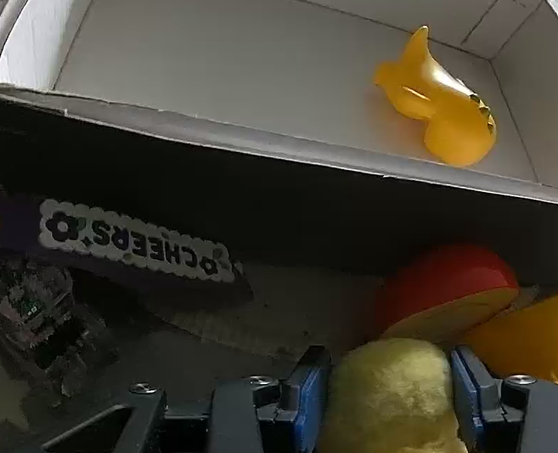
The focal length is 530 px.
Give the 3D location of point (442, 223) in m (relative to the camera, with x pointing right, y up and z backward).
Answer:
(0.058, 0.001, -0.180)

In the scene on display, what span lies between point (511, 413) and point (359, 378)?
0.045 meters

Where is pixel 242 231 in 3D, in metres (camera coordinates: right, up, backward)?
(-0.013, -0.002, -0.180)

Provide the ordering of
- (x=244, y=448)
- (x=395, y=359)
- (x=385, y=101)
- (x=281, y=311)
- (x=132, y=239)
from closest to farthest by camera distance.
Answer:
(x=244, y=448) < (x=395, y=359) < (x=132, y=239) < (x=281, y=311) < (x=385, y=101)

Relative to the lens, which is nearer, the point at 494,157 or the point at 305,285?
the point at 305,285

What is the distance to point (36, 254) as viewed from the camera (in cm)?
13.4

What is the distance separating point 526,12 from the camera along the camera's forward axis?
30.3 cm

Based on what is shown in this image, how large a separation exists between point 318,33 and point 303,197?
0.548 ft

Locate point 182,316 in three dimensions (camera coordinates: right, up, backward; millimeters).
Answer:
(-35, -32, -185)

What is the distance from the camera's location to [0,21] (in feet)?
0.454

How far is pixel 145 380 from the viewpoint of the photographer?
0.556 feet

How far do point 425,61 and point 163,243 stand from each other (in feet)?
0.531

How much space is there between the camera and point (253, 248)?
0.193 metres

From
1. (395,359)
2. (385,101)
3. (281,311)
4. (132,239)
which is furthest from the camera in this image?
(385,101)

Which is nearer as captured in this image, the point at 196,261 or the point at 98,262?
the point at 98,262

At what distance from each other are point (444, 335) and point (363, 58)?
7.02 inches

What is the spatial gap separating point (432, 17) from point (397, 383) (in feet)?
0.885

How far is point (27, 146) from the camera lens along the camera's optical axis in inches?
5.49

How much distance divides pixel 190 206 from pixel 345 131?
11.6 cm

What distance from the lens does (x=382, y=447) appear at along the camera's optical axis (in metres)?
0.119

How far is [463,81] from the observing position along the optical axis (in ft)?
1.041

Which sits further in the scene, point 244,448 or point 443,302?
point 443,302

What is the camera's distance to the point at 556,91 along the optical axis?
277 mm
